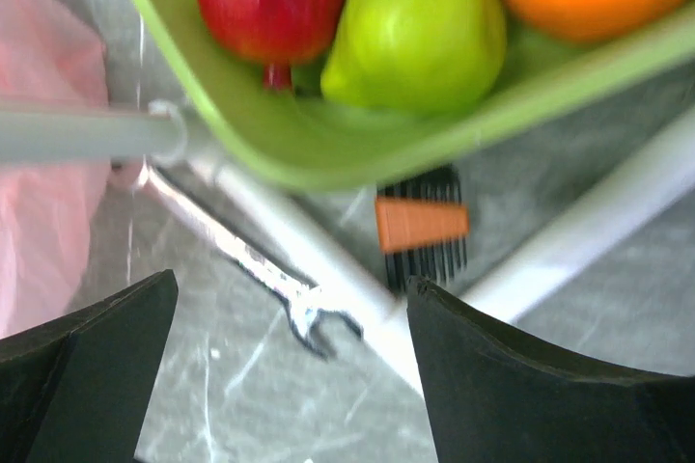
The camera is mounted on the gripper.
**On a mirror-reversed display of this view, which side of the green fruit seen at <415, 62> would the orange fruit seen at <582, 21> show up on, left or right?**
left

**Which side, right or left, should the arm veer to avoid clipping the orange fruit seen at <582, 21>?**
left

